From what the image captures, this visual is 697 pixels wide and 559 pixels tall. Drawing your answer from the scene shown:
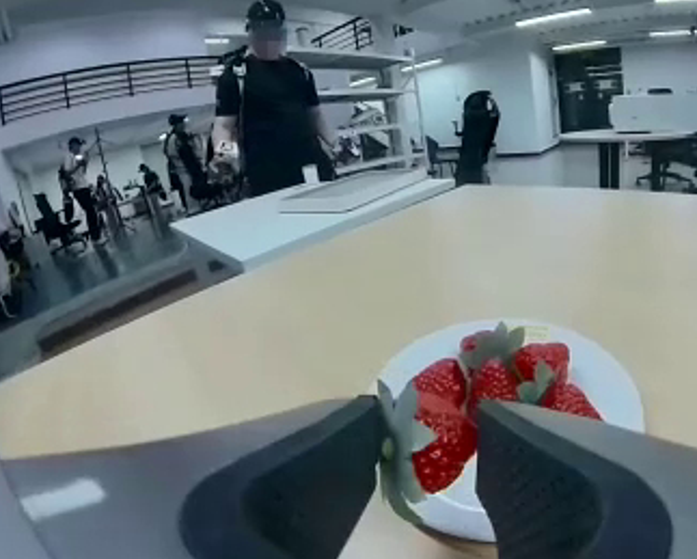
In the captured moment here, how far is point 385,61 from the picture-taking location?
3.443 meters

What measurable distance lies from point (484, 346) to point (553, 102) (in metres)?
5.543

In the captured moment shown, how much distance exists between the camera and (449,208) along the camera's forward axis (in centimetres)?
57.3

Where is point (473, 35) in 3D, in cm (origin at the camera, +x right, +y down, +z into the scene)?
(180.2, -385.2, 403.1)

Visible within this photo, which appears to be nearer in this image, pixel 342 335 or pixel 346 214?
pixel 342 335

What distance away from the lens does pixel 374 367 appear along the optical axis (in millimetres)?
235

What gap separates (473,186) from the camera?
0.706m

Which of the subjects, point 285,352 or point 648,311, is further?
point 285,352

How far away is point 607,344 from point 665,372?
0.044m

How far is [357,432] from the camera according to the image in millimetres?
92

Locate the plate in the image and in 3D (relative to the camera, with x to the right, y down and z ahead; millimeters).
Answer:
[607, 365], at (145, 55, 148)

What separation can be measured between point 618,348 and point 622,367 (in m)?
0.034

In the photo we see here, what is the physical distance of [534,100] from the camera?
3.822 m

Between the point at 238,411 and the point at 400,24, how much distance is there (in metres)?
5.304

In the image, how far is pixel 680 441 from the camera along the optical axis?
10.1 centimetres

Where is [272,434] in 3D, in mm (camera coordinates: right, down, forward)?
(-18, 36, 74)

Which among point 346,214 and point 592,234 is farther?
point 346,214

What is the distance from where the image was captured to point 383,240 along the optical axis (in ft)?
1.607
